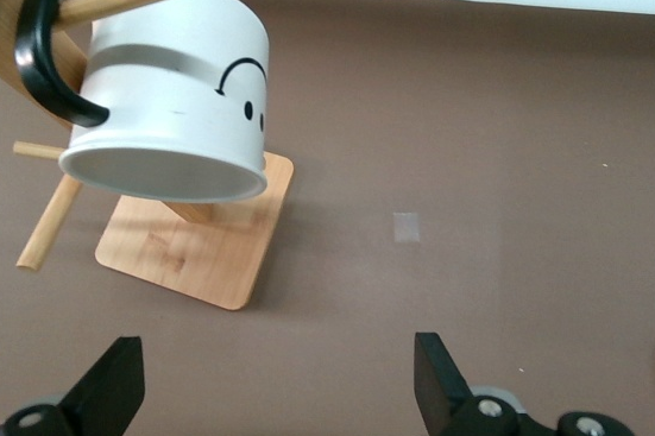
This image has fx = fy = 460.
Using a heat-style depth colormap where near is light and far is dark, would the cup or the wooden block located at [207, 261] be the darker patch? Answer the cup or the wooden block located at [207, 261].
Options: the wooden block | the cup
Answer: the wooden block
Which way should the cup be pushed to move it toward the nearest side edge of the photo, left or right?
Options: right | left
Answer: left
